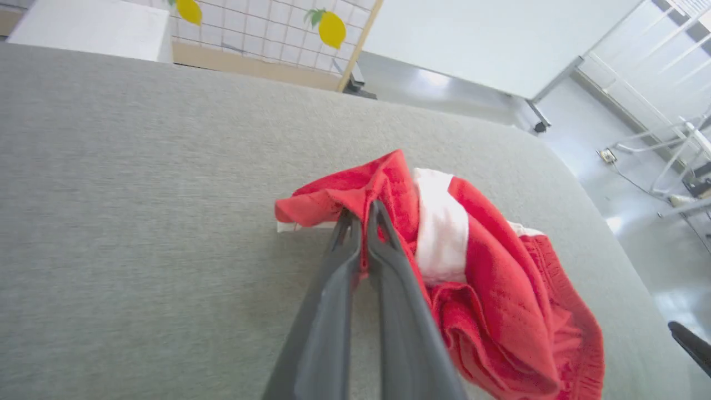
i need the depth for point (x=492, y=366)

Somewhere near 11.9 centimeters.

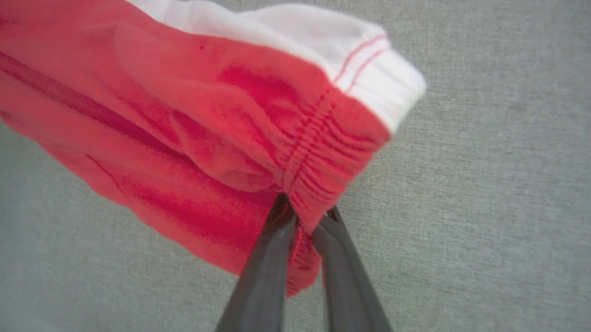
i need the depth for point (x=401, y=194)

Somewhere near 12.2 centimeters.

